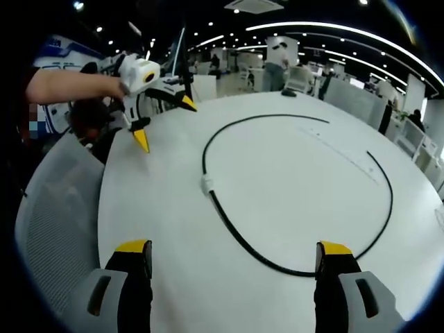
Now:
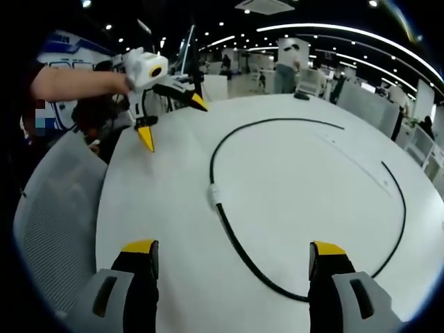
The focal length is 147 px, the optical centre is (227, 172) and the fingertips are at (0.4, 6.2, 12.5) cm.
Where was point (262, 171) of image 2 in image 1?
[251, 162]
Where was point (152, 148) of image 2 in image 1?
[148, 149]
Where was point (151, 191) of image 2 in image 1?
[147, 189]
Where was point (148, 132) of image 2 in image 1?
[143, 135]
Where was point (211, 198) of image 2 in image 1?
[204, 186]
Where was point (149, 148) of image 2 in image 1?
[144, 149]
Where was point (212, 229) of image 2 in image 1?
[207, 216]
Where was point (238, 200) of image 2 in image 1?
[231, 191]
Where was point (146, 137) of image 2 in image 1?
[141, 139]
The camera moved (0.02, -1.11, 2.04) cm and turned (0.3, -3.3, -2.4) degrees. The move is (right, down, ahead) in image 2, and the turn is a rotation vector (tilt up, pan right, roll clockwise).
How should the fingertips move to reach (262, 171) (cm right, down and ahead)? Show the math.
Same point in image 1: (251, 162)
Lens distortion: small
Without the rotation = (251, 162) rotated by (-0.3, 3.3, 2.4) degrees = (260, 164)
Shift in y = 164 - 171 = -7 px, too small to triangulate
Depth ≈ 26.2 cm
Right of the camera ≈ 6.4 cm
Down from the camera ≈ -0.2 cm
From the fingertips = (right, down, depth) - fingertips = (6.4, -0.2, 26.2) - (0.4, 6.2, 12.5) = (6.0, -6.4, 13.7) cm
Would the fingertips close on that exact spot? no
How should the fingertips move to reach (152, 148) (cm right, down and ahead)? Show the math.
Same point in image 1: (148, 149)
Lens distortion: too large to triangulate
Depth ≈ 22.8 cm
Right of the camera ≈ -12.8 cm
Down from the camera ≈ -4.1 cm
From the fingertips = (right, down, depth) - fingertips = (-12.8, -4.1, 22.8) - (0.4, 6.2, 12.5) = (-13.2, -10.3, 10.3) cm
Would the fingertips close on that exact spot? no
